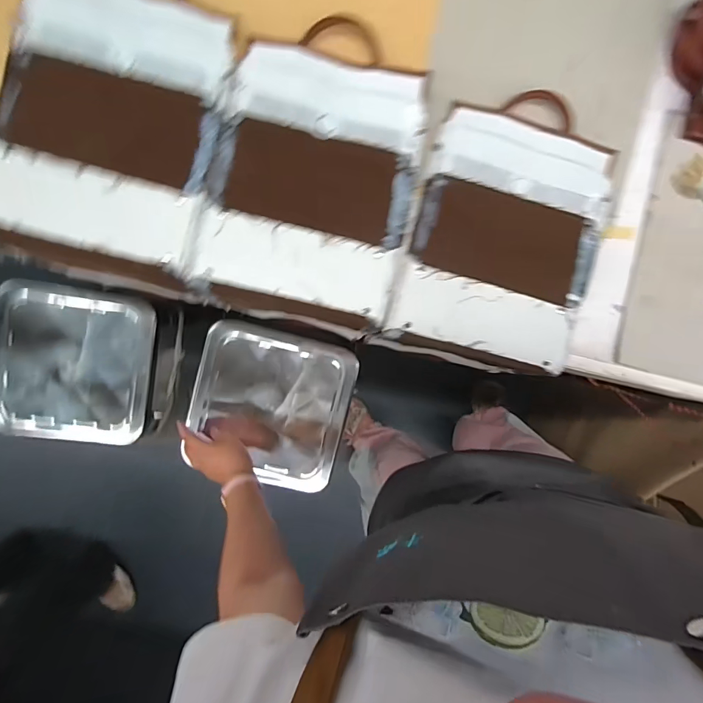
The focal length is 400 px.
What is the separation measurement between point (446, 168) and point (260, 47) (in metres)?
0.271

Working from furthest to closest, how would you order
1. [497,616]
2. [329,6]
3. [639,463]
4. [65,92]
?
[639,463]
[329,6]
[65,92]
[497,616]

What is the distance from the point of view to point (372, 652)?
218mm

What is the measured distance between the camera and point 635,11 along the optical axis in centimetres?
55.8

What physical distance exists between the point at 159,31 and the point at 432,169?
365 mm

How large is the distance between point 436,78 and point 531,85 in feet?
0.420

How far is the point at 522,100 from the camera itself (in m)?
0.535

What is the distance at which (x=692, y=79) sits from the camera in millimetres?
553

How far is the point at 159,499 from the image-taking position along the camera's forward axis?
1.529 meters

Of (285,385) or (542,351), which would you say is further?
(285,385)

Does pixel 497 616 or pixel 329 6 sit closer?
pixel 497 616

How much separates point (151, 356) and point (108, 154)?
401 millimetres

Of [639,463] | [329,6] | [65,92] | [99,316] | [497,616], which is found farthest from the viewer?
[639,463]

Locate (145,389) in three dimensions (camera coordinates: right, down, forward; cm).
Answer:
(-40.0, 7.4, 78.4)

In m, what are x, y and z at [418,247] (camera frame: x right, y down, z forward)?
(0.087, -0.135, 0.526)

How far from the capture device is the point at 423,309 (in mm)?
531

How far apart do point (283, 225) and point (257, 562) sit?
1.332 feet

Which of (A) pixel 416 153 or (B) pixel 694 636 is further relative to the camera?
(A) pixel 416 153

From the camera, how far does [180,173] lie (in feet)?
1.628

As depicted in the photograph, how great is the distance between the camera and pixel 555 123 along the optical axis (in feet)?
1.775

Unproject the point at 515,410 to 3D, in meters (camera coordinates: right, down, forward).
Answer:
(0.491, 0.176, 1.214)

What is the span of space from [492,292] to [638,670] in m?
0.426

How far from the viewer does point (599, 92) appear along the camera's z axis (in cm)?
56.1
